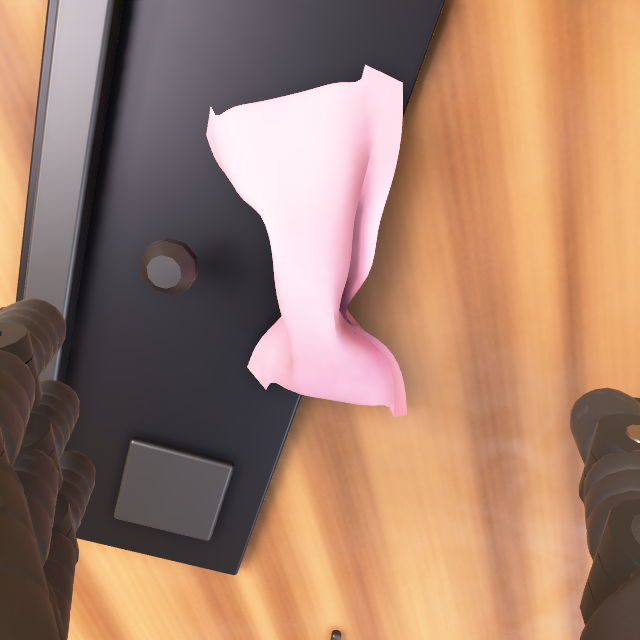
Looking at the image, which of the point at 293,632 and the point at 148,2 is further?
the point at 293,632

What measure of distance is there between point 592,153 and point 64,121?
199 millimetres

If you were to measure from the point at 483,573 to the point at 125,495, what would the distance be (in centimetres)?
20.0

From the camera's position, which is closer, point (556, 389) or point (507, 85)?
point (507, 85)

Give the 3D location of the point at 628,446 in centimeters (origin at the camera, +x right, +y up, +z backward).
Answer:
(6.7, -2.7, -10.6)

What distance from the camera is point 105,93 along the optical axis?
0.173 metres

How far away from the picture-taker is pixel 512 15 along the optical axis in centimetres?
17.6

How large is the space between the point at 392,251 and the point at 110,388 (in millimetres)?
141

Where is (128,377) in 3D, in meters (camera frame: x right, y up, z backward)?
(-0.086, -0.026, -0.220)

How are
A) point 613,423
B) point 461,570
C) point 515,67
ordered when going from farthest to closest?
point 461,570
point 515,67
point 613,423

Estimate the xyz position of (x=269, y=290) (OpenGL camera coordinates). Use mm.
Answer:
(-21, 12, -205)

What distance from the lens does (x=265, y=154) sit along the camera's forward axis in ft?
0.520

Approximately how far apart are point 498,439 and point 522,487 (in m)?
0.034

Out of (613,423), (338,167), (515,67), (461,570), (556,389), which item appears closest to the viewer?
(613,423)

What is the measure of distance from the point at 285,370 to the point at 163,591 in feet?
0.579

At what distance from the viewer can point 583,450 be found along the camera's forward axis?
12.1cm

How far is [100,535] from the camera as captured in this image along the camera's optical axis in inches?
10.02

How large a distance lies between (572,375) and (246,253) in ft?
0.527

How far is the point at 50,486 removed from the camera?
3.94 inches

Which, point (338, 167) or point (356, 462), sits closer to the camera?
point (338, 167)

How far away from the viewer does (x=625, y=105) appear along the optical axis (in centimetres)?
18.7

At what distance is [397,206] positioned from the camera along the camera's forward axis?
0.658 ft

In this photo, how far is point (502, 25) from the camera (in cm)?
17.7
